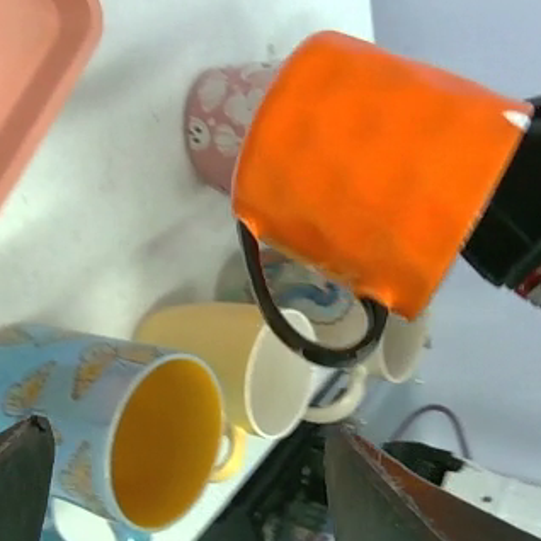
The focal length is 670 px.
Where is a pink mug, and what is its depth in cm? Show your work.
Position in the image: (223, 97)
Edge pixels: (197, 172), (239, 64)
Size in pixels = √((239 - 197)² + (172 - 64)²) = 116 px
Actual size ≈ 7.4 cm
Distance from the camera = focal length · actual size / size in pixels = 670 · 7.4 / 116 = 42.7 cm
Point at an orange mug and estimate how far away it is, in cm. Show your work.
Position in the image: (375, 157)
Edge pixels: (244, 139), (456, 252)
Size in pixels = √((456 - 244)² + (252 - 139)²) = 240 px
Actual size ≈ 8.2 cm
Distance from the camera = focal length · actual size / size in pixels = 670 · 8.2 / 240 = 22.9 cm
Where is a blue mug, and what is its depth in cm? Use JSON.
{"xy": [164, 397], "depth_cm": 34.6}
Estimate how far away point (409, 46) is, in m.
0.679
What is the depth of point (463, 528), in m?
0.087
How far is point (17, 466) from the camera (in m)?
0.127
